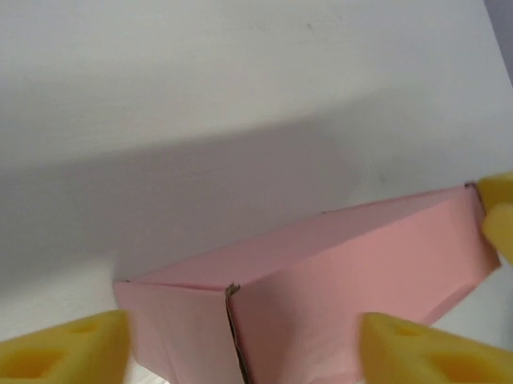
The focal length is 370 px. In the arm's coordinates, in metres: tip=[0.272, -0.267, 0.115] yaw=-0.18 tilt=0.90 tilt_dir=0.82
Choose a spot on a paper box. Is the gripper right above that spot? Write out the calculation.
Paper box: pixel (246, 324)
Spot straight below the gripper: (245, 329)
Gap right in the image: about -0.002 m
Gap up in the image: about 0.002 m
Image right, in the arm's axes = (cos(yaw), sin(yaw)) = (cos(-0.18), sin(-0.18)) = (0.984, -0.179)
Image up, in the arm's axes = (-sin(yaw), cos(yaw)) = (0.179, 0.984)
Move = gap right * image right + gap up * image up = -0.002 * (0.984, -0.179) + 0.002 * (0.179, 0.984) = (-0.002, 0.002) m
Goal = tip + move = (0.272, -0.267) + (-0.002, 0.002) = (0.270, -0.265) m
Length of the move = sqrt((-0.002)^2 + 0.002^2) = 0.003 m
Lined up (within 0.02 m)? 0.003 < 0.02, so yes
